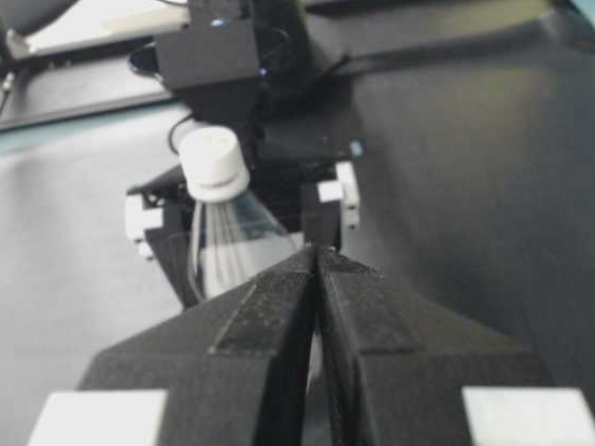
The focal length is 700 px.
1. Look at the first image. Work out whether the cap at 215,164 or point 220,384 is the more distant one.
cap at 215,164
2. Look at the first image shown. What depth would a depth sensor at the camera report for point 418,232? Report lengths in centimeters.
57.8
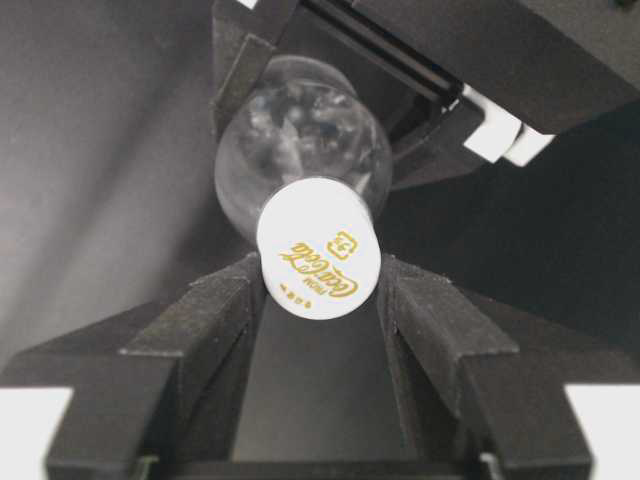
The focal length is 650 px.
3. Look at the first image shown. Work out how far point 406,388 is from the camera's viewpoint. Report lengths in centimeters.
8.0
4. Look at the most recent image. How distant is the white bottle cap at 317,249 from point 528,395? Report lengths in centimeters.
8.0
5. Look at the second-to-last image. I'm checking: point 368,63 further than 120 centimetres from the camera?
nope
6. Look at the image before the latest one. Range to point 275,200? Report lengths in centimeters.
44.9
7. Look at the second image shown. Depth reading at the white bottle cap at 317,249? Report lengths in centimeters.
15.2
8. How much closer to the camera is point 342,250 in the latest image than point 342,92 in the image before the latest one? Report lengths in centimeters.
61.2
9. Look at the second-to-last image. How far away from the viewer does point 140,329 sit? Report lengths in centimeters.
54.0
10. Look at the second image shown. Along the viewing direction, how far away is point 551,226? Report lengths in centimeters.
37.6
